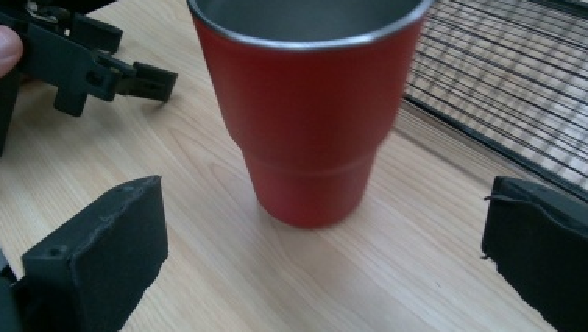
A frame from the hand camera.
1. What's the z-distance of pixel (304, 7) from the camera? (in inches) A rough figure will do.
6 in.
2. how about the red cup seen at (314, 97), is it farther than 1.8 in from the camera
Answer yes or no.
Yes.
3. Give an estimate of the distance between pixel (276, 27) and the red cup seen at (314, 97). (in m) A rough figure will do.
0.06 m.
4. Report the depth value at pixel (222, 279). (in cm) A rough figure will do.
19 cm.
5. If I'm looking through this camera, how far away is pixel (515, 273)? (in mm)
79 mm.
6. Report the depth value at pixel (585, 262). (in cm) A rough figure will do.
6 cm.
